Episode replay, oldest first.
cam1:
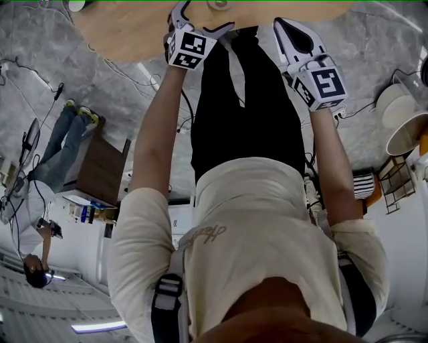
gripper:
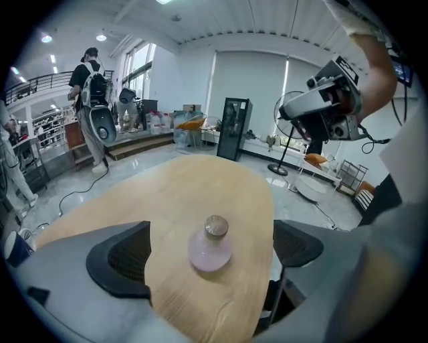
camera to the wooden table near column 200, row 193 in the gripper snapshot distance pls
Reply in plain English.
About 0.32 m.
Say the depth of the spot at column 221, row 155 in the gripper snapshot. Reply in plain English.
Depth: 1.84 m.
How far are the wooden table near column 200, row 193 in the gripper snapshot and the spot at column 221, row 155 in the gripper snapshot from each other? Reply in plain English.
1.57 m
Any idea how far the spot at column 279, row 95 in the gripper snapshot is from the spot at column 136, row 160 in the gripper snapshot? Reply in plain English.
Estimated: 3.06 m.
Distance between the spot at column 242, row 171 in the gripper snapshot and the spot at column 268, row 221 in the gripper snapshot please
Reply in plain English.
~0.29 m
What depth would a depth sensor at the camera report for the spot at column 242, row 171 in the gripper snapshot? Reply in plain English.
Depth: 0.50 m.
